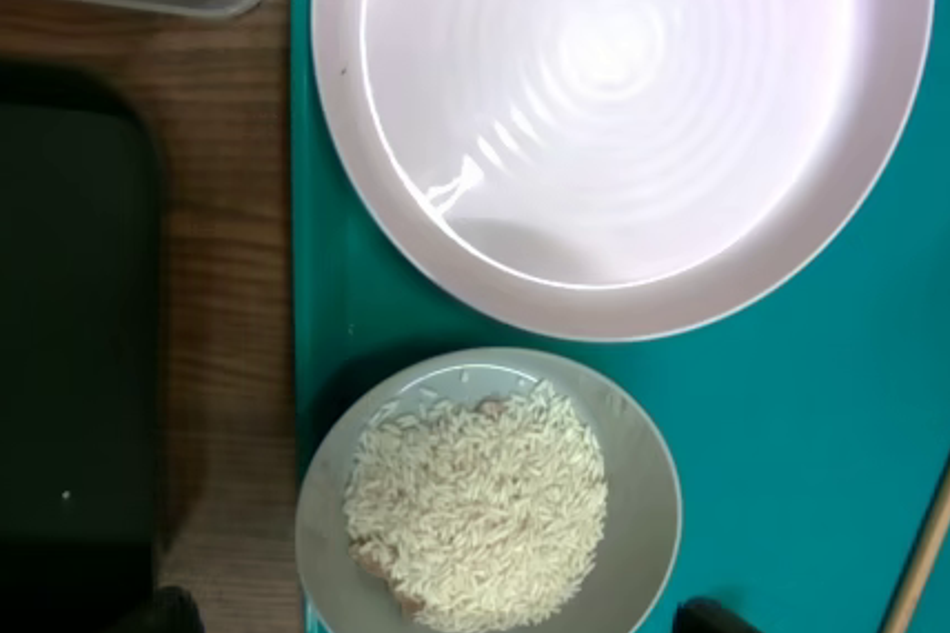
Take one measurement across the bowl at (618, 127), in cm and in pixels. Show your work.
True span ≈ 17.4 cm
Edge pixels: (338, 154), (891, 154)
Apparent span = 891 − 338 = 553 px
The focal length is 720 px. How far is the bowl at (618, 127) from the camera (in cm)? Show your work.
Distance = focal length × true span / apparent span = 720 × 17.4 / 553 = 22.7 cm
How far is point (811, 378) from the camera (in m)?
0.270
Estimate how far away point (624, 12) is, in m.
0.225
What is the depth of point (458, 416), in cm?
25.3
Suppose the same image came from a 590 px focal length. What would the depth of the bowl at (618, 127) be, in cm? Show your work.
Distance = focal length × true span / apparent span = 590 × 17.4 / 553 = 18.6 cm
